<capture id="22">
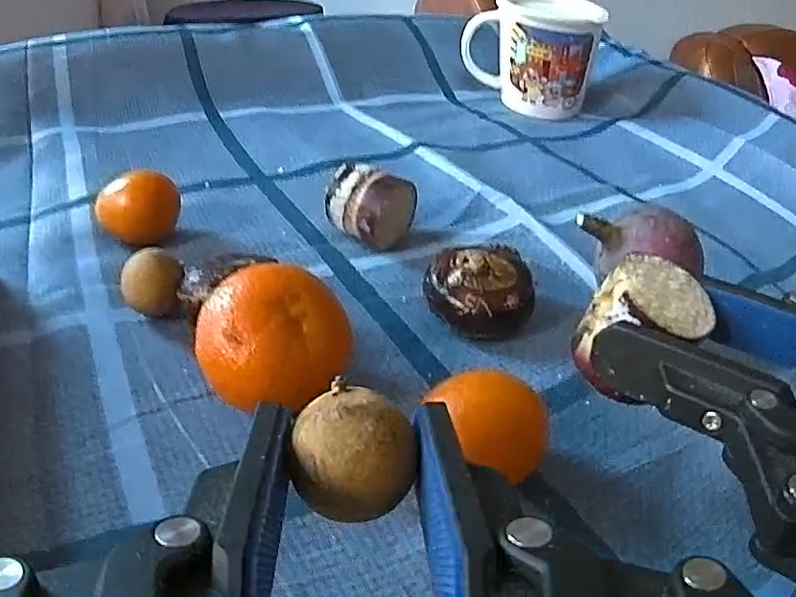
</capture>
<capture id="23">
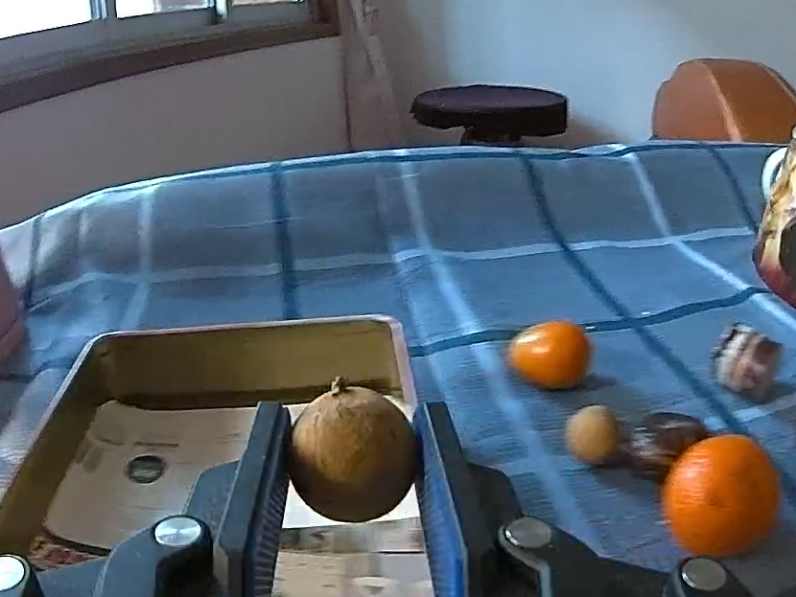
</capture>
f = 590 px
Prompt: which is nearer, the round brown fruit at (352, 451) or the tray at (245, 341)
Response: The round brown fruit

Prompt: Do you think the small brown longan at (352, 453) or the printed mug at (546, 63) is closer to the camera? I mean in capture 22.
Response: The small brown longan

